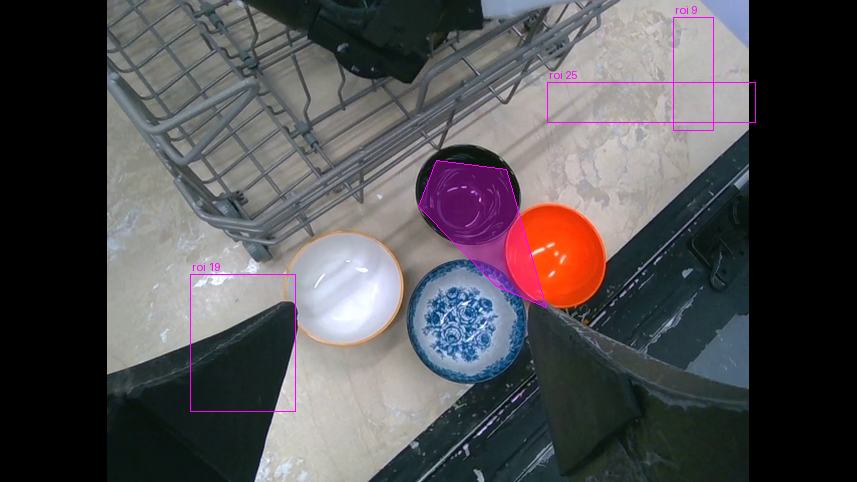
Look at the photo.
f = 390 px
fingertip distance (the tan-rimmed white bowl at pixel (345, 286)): 27.6 centimeters
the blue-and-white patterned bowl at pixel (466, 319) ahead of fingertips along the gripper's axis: 14.5 centimeters
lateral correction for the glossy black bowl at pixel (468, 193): right
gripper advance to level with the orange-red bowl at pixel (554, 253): 20.8 centimeters
